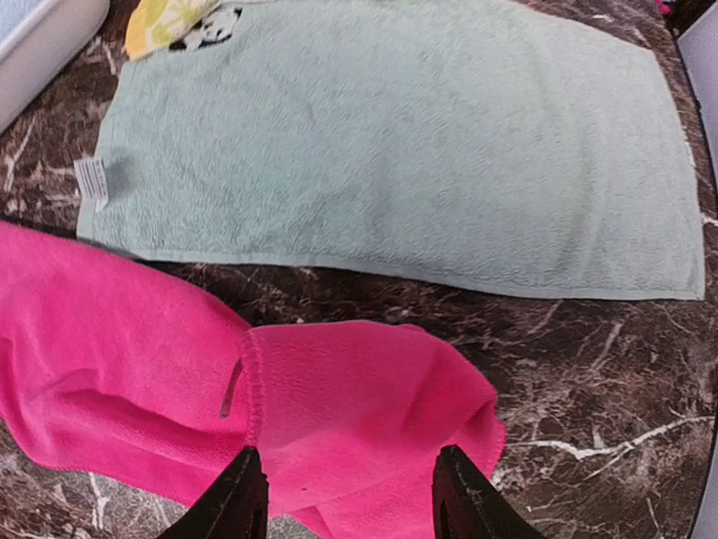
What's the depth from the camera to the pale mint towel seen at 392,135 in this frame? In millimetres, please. 231 millimetres
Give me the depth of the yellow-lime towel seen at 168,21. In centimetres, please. 22.6 centimetres
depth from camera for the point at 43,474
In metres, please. 0.191 metres
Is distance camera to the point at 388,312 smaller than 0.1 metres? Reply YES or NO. NO
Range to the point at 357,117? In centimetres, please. 23.2 centimetres
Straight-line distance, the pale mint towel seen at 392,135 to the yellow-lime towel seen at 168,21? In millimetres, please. 192 millimetres
